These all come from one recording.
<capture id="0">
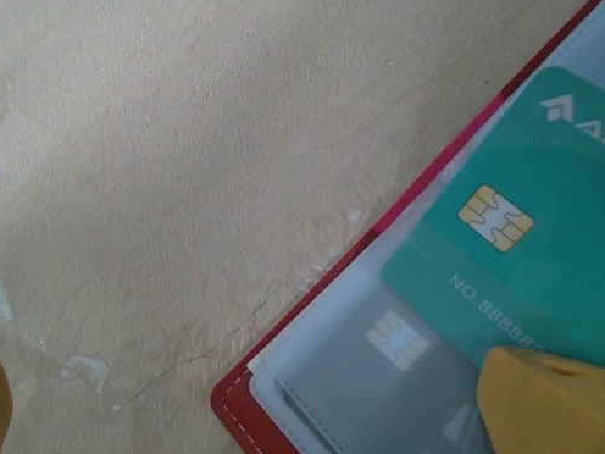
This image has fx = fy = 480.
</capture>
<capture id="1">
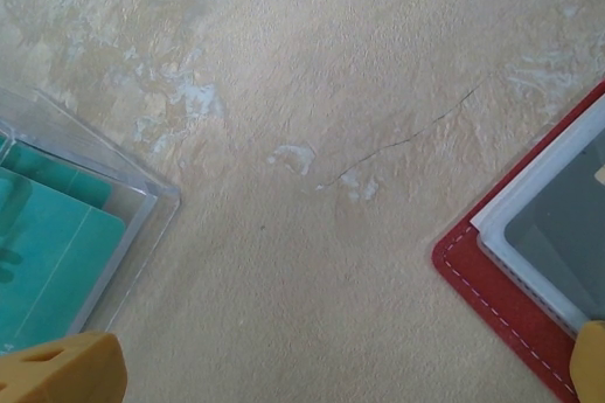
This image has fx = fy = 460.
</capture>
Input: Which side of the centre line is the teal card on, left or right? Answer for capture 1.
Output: left
